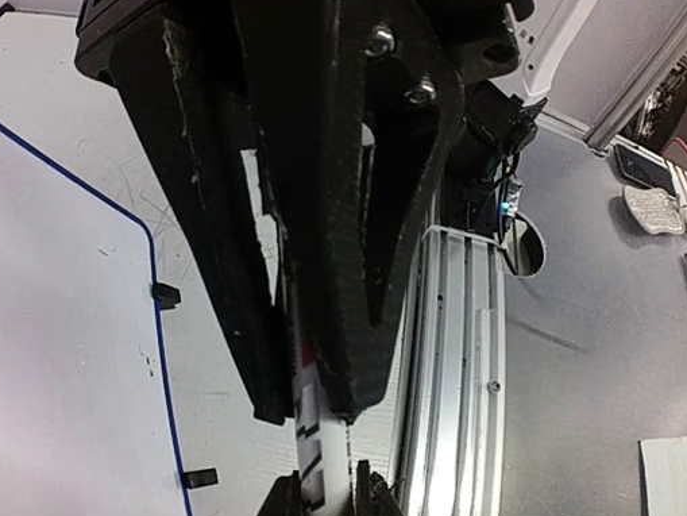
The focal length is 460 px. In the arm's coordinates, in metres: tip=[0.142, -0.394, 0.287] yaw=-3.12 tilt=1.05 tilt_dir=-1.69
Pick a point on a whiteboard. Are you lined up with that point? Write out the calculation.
Whiteboard: pixel (46, 480)
Spot straight below the gripper: (252, 514)
Gap right in the picture: about -0.120 m
Gap up in the picture: about -0.002 m
Picture right, in the arm's axes = (cos(yaw), sin(yaw)) = (cos(-3.12), sin(-3.12)) = (-1.000, -0.022)
Picture up, in the arm's axes = (-sin(yaw), cos(yaw)) = (0.022, -1.000)
Move = gap right * picture right + gap up * picture up = -0.120 * (-1.000, -0.022) + (-0.002) * (0.022, -1.000) = (0.120, 0.005) m
New position = tip + move = (0.142, -0.394) + (0.120, 0.005) = (0.262, -0.389) m
Length of the move = sqrt(0.120^2 + 0.005^2) = 0.120 m
Lined up (within 0.02 m)? 0.120 >= 0.02, so no
